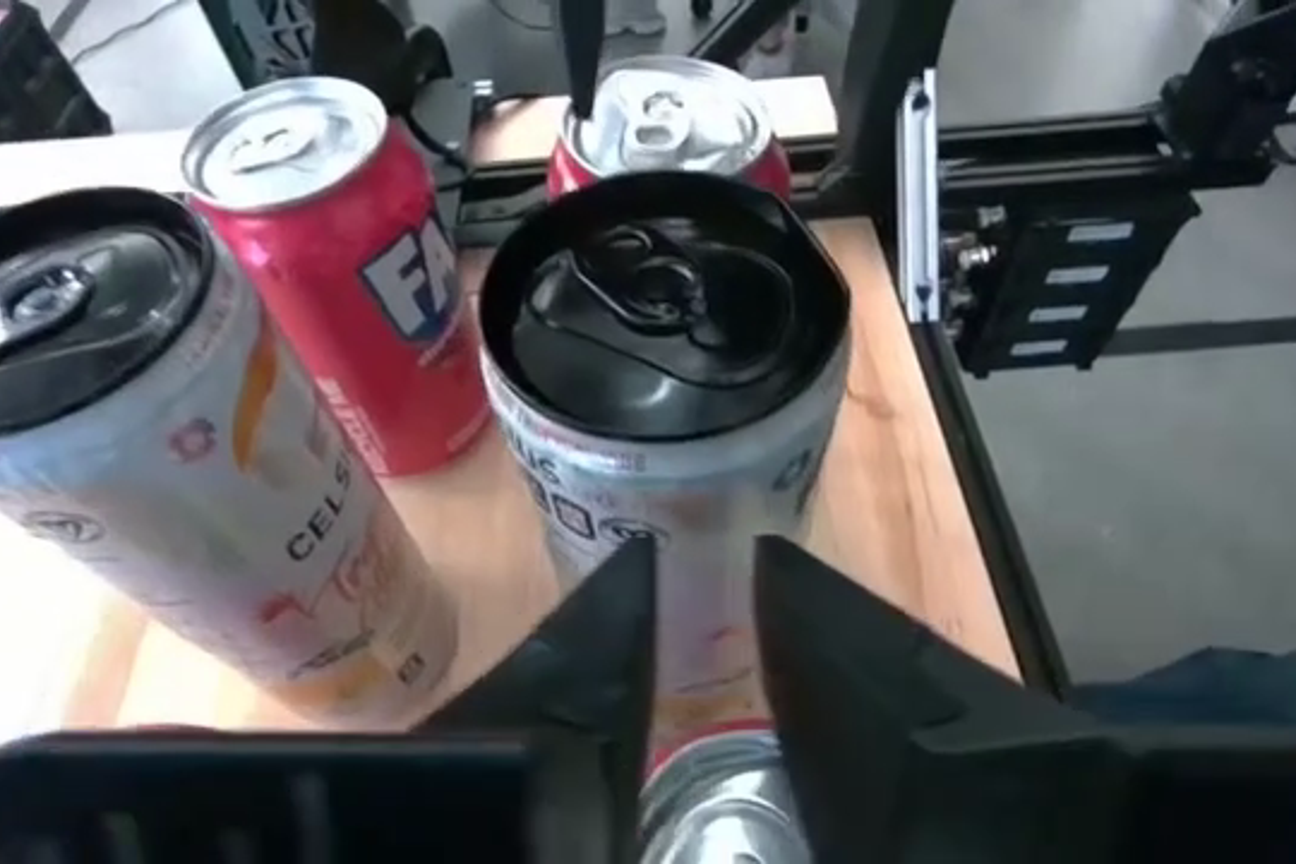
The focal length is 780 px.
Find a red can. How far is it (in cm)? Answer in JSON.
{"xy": [680, 116], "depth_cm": 19.4}
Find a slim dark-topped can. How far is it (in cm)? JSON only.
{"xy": [666, 296], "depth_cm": 11.3}
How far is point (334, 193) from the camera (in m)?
0.193
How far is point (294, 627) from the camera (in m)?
0.173
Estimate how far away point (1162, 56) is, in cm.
215.9
